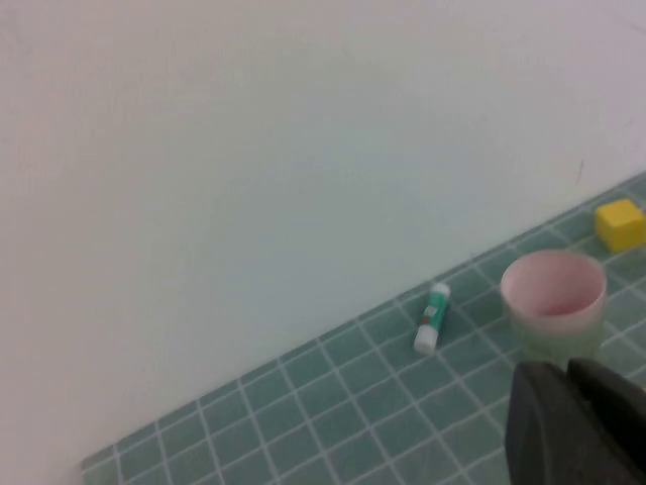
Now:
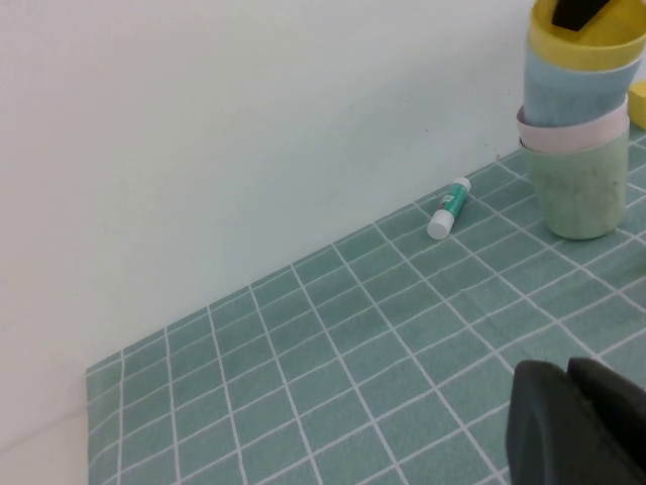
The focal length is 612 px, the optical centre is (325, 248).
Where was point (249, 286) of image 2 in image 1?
[239, 381]
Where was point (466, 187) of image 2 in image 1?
[447, 294]
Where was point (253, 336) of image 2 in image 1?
[251, 449]
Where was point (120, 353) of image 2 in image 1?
[113, 448]
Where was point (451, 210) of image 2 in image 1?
[435, 326]
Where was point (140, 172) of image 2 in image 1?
[140, 296]
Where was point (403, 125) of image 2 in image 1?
[391, 236]
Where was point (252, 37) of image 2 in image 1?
[258, 175]
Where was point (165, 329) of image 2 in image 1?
[156, 425]
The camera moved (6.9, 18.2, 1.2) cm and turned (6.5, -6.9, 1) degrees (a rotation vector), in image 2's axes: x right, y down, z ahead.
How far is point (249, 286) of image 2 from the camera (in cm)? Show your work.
Match in image 1: (239, 381)
Lens distortion: small
With the camera's turn undone = (239, 381) rotated by (-6.5, 6.9, -1) degrees = (315, 455)
Disparity in y = 455 - 286 = 169 px
Pixels from centre = 455 - 248 = 207 px
Depth = (focal length · move down - pixels from centre · move ahead) / disparity = (612 · 18.2 - 207 · 1.2) / 169 = (11138.4 - 248.4) / 169 = 10890 / 169 = 64.4 cm
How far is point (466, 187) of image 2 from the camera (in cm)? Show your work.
Match in image 1: (447, 294)
Lens distortion: small
With the camera's turn undone = (447, 294) rotated by (-6.5, 6.9, -1) degrees = (530, 365)
Disparity in y = 365 - 187 = 178 px
Pixels from centre = 365 - 248 = 117 px
Depth = (focal length · move down - pixels from centre · move ahead) / disparity = (612 · 18.2 - 117 · 1.2) / 178 = (11138.4 - 140.4) / 178 = 10998 / 178 = 61.8 cm
